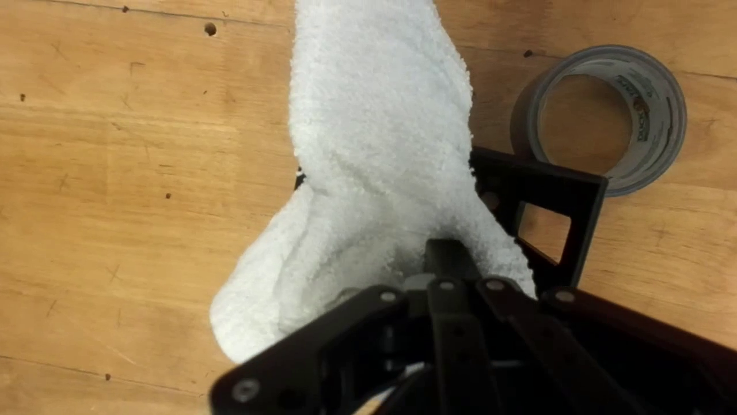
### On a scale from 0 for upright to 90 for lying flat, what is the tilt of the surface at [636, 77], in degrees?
3°.

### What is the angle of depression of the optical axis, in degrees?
81°.

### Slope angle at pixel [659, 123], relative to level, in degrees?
89°.

